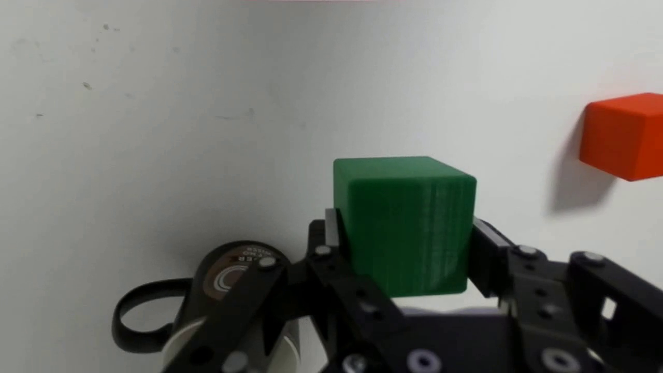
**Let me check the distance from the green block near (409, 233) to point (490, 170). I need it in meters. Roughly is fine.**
0.19 meters

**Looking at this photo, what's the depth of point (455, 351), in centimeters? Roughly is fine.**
8 centimeters

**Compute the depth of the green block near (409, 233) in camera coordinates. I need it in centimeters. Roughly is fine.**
14 centimeters

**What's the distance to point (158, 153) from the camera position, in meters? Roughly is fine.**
0.26 meters

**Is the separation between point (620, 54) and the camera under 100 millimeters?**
No

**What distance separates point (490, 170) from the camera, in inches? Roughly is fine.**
12 inches

